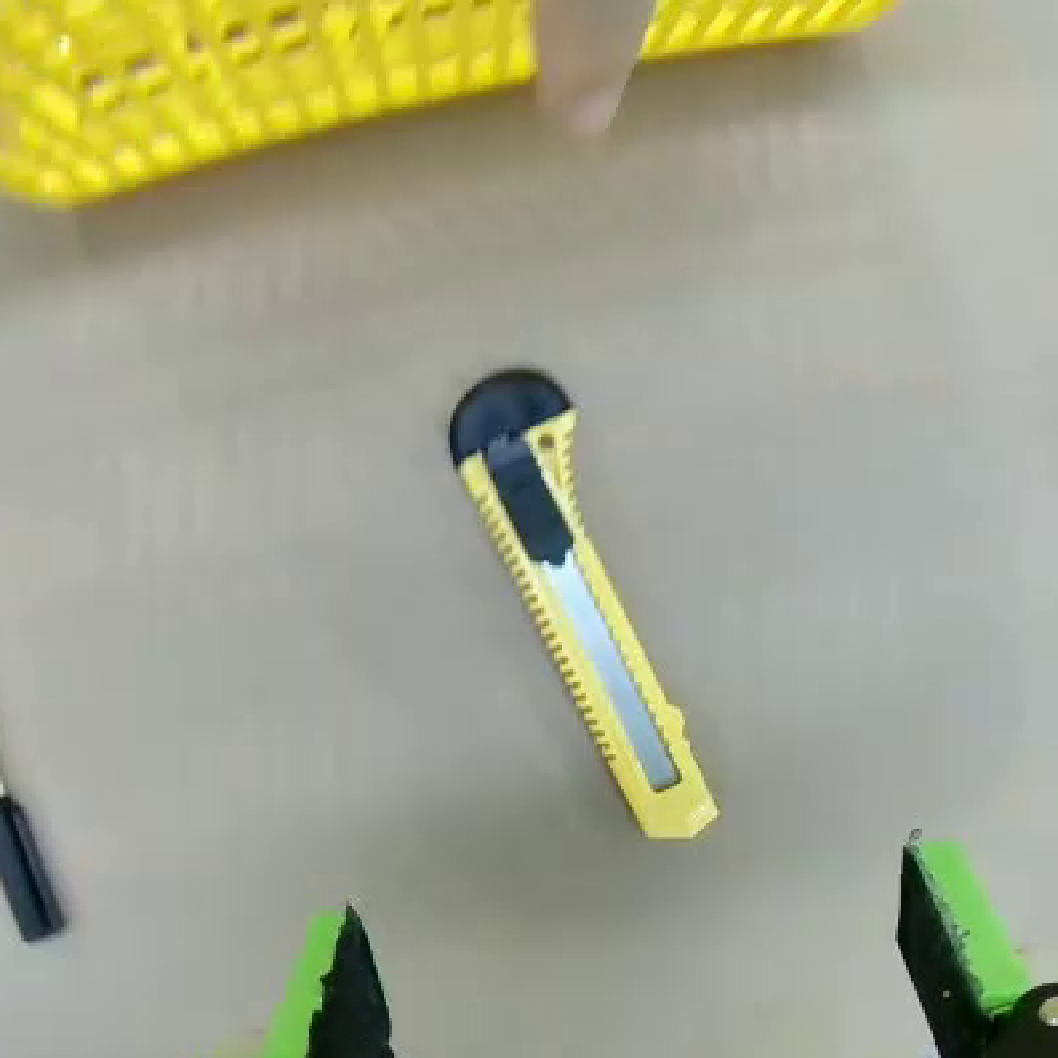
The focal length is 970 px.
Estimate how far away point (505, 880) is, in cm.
28.4
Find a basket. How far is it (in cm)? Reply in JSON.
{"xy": [241, 57], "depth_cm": 19.9}
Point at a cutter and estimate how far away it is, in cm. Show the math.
Location: (579, 619)
Edge pixels: (493, 373), (657, 838)
Span in pixels = √((657 - 493)² + (838 - 373)²) = 493 px
True span ≈ 14.3 cm
Distance from the camera = focal length · true span / span in pixels = 970 · 14.3 / 493 = 28.1 cm
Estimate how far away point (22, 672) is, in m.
0.272
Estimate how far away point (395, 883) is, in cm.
28.2
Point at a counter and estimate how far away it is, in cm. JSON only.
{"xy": [910, 656], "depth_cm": 28.9}
